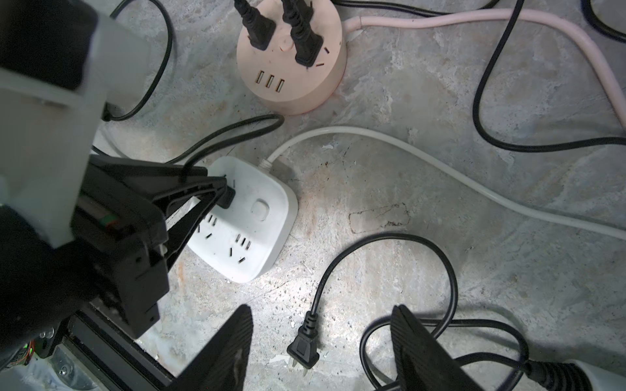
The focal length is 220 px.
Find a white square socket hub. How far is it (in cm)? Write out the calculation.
Location: (274, 224)
Endpoints: (219, 272), (261, 169)
Size in the image = √((261 − 219)² + (272 − 169)²) = 111 px
Real size ≈ 9.9 cm
Distance from the camera = focal length × real size / size in the image = 220 × 9.9 / 111 = 19.6 cm
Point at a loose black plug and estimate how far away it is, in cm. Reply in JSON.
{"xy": [303, 353], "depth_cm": 19.8}
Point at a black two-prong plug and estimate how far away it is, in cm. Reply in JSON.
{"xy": [226, 197], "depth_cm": 20.8}
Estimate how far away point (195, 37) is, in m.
0.275
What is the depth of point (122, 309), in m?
0.105
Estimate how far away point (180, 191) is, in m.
0.143
